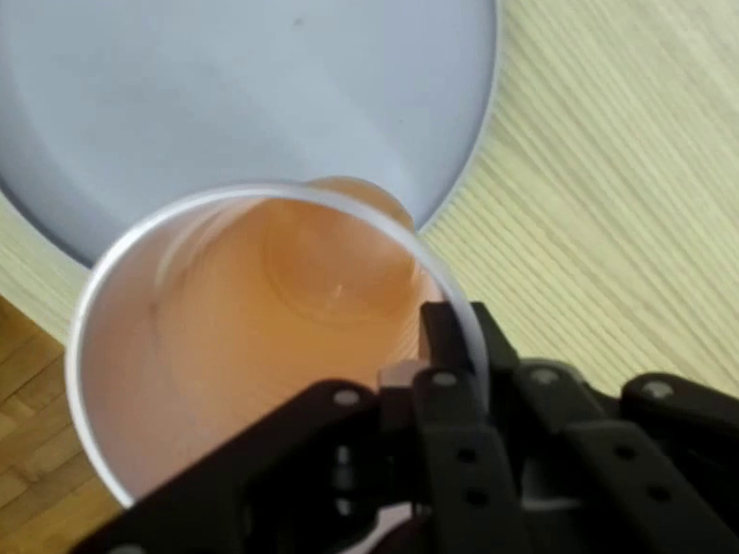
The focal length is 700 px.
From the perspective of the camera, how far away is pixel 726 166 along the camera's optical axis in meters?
0.338

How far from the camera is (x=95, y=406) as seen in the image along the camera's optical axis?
147mm

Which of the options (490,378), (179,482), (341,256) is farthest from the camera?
(341,256)

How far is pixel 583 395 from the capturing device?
12.7 cm

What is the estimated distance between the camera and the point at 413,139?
1.114ft

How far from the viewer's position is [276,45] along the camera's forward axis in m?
0.327

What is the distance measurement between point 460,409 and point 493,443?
16 mm

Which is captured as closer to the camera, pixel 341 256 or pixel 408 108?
pixel 341 256

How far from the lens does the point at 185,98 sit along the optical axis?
0.339m

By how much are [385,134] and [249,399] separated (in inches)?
7.24

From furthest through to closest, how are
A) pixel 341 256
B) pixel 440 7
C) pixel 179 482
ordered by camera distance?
pixel 440 7 > pixel 341 256 > pixel 179 482

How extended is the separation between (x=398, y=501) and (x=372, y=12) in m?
0.250

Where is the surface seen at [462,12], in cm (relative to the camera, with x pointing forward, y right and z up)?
(31.6, 4.1, 11.9)

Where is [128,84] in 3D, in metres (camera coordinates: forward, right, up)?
(0.338, -0.119, 0.095)

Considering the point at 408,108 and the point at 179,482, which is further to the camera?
the point at 408,108

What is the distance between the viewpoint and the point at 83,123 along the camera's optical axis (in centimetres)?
34.7

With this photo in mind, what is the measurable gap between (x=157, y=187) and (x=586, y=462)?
0.304 metres

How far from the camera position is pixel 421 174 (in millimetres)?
345

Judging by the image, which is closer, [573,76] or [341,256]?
[341,256]

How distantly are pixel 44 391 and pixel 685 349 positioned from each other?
1.407 meters

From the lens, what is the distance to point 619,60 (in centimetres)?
32.3

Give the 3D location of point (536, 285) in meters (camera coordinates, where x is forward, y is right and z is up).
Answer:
(0.367, 0.086, -0.004)

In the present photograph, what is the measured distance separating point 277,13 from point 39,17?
116 mm
